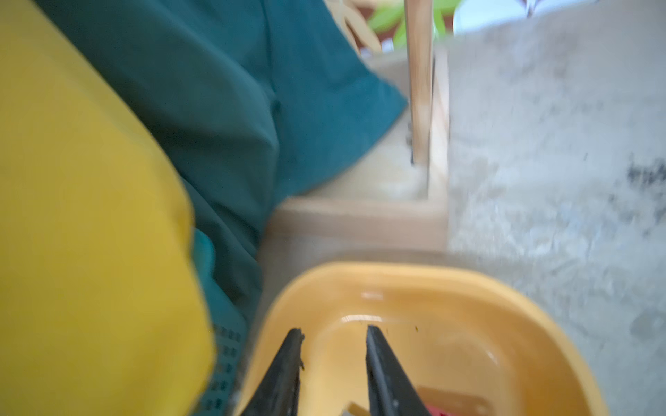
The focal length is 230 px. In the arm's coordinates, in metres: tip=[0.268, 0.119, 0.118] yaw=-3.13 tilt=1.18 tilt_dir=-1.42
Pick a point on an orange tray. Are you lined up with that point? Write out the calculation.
Orange tray: pixel (450, 325)
Going straight down, the gripper lands at: (376, 374)
Error right in the image ≈ 0.056 m
Error up in the image ≈ 0.026 m
Image right, in the arm's axes = (cos(yaw), sin(yaw)) = (cos(-3.13), sin(-3.13)) = (-1.000, -0.012)
Image up, in the arm's axes = (-sin(yaw), cos(yaw)) = (0.012, -1.000)
Move = error right * image right + error up * image up = 0.056 * (-1.000, -0.012) + 0.026 * (0.012, -1.000) = (-0.056, -0.027) m
New position = tip + move = (0.268, 0.119) + (-0.056, -0.027) = (0.212, 0.092) m
Distance to move = sqrt((-0.056)^2 + (-0.027)^2) = 0.062 m
Lined up (within 0.02 m)? 0.062 >= 0.02, so no
